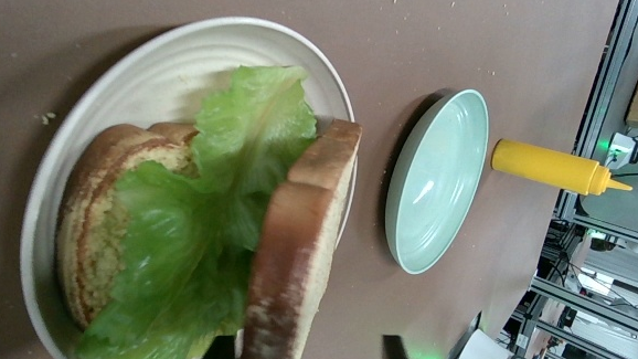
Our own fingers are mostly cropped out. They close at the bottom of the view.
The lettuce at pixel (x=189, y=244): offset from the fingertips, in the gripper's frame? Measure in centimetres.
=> The gripper should go 5.5 centimetres left, 3.8 centimetres up and 2.9 centimetres forward.
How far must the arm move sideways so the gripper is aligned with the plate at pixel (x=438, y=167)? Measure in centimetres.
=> Best guess: 12.3 centimetres right.
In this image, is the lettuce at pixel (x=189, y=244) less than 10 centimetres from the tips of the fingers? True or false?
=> true
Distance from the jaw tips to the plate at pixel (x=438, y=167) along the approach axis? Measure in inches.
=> Roughly 12.4 inches ahead of the tips.
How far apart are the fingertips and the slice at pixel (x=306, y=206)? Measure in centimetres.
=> About 6.6 centimetres from the slice at pixel (x=306, y=206).
